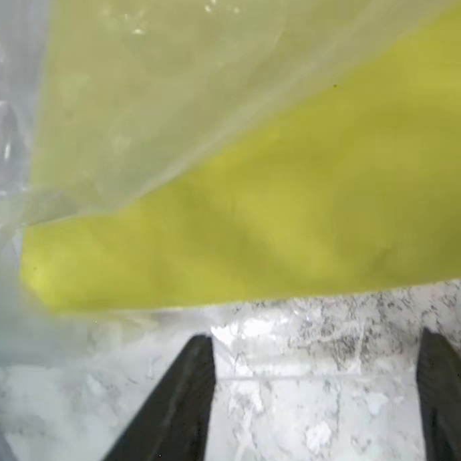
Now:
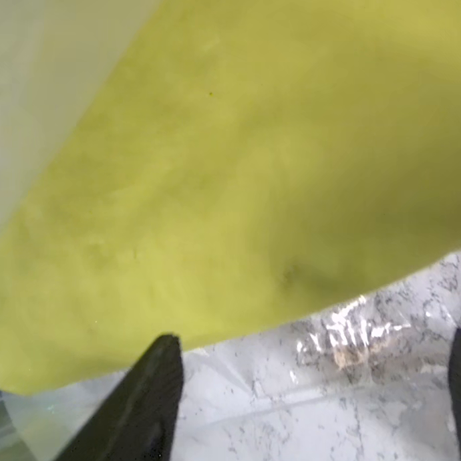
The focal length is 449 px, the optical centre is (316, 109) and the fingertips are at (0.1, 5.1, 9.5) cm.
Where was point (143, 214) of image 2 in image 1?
[245, 173]
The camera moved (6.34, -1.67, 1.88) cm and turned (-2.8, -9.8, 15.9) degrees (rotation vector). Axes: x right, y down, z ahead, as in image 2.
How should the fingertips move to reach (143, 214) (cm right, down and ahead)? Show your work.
Same point in image 1: (245, 173)
Lens distortion: small
Without the rotation = (245, 173) rotated by (2.8, 9.8, -15.9) degrees = (338, 157)
Parallax in x = 338 − 143 = 195 px
Pixels from centre = 338 − 316 = 22 px
Depth = (focal length × move right − pixels from centre × move ahead) / parallax = (449 × 6.34 − 22 × 1.88) / 195 = (2846.66 − 41.36) / 195 = 2805.3 / 195 = 14.4 cm
Right of the camera ≈ -5.6 cm
Down from the camera ≈ 3.2 cm
Offset = (right, down, depth) − fingertips = (-5.6, 3.2, 14.4) − (0.1, 5.1, 9.5) = (-5.7, -1.9, 4.9) cm
Between the fingers? no
